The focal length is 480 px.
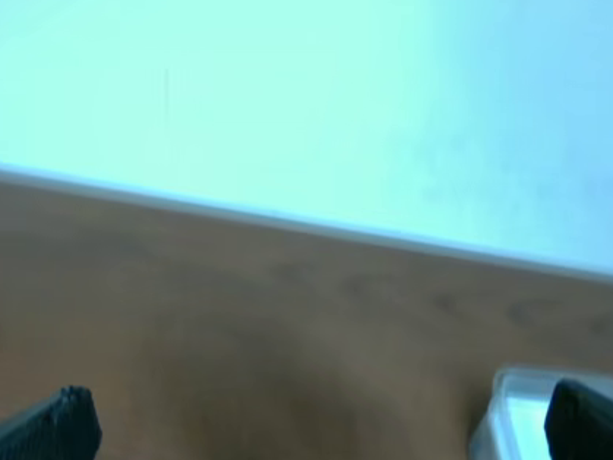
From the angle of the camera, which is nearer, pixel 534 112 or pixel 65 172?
pixel 534 112

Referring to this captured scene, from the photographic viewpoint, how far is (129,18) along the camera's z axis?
520 mm

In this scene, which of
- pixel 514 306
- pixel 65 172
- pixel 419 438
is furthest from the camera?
pixel 65 172

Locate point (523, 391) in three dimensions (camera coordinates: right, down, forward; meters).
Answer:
(0.185, 0.139, 0.400)

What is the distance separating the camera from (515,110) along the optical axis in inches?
20.95

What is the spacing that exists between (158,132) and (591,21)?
1.622 feet

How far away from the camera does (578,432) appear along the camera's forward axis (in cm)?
7.1

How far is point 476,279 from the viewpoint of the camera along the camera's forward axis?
637 millimetres

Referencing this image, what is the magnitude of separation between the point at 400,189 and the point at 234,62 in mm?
254

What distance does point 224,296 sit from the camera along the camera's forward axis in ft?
1.82

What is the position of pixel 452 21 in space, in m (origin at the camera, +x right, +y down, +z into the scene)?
(0.149, -0.212, 0.485)

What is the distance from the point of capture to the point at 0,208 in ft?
2.05

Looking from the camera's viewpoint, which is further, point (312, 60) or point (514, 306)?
point (514, 306)

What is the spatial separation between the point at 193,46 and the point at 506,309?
1.614ft

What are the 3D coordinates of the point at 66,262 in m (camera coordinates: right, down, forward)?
(-0.286, 0.039, 0.565)

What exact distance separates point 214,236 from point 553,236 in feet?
1.49

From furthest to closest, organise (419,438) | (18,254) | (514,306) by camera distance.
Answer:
(514,306) > (18,254) > (419,438)

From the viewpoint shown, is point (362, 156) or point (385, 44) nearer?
point (385, 44)

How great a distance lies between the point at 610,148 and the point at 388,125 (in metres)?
0.26

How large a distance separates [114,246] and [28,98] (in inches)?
8.33

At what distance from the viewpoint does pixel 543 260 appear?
0.66 meters

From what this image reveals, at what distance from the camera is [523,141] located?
552mm

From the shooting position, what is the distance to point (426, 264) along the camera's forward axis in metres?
0.65
